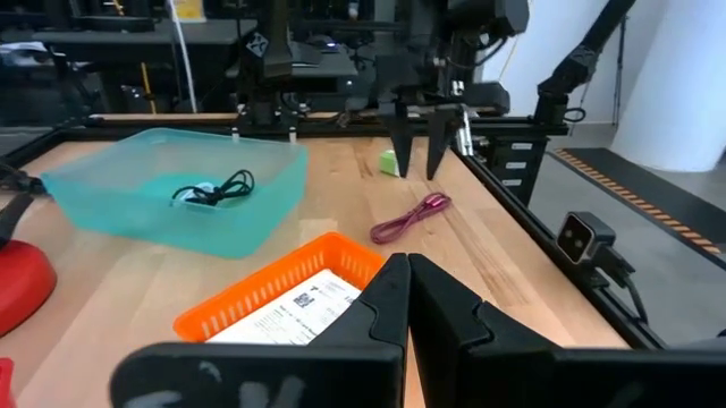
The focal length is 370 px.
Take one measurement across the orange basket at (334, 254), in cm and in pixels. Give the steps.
Real size ≈ 15.5 cm
Opposite edges: (178, 316), (372, 252)
Apparent size = sqrt((372 - 178)^2 + (316 - 252)^2) = 204 px
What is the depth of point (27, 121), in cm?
286.5
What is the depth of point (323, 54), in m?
1.21
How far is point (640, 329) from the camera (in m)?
0.33
